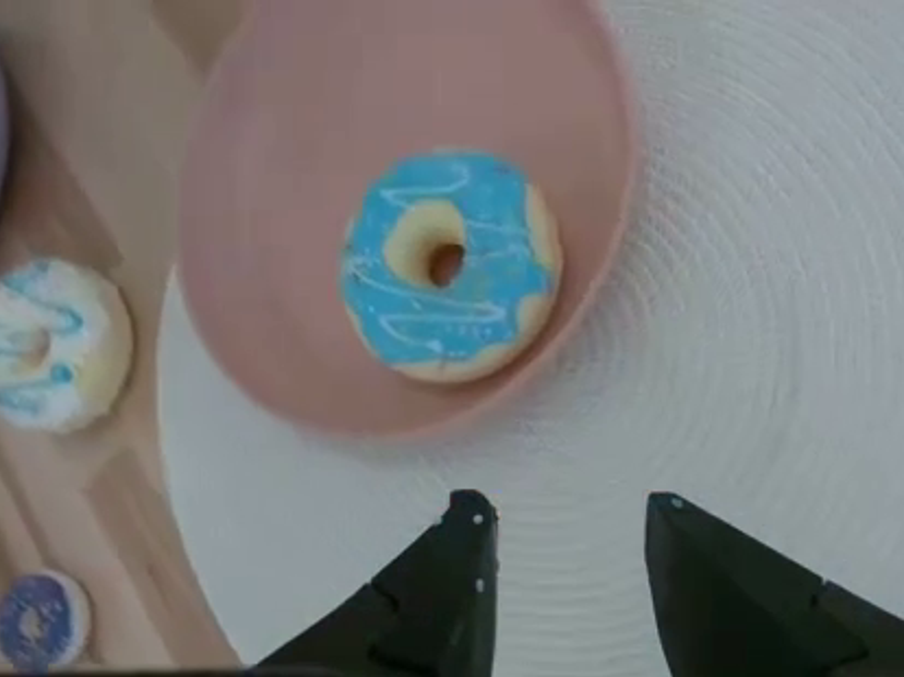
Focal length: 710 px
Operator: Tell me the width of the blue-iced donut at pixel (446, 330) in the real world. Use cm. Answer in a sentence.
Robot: The width of the blue-iced donut at pixel (446, 330) is 7.8 cm.
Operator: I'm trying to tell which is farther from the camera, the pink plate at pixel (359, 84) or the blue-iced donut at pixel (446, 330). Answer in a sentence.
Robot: From the camera's viewpoint, the farther of the pink plate at pixel (359, 84) and the blue-iced donut at pixel (446, 330) is the pink plate.
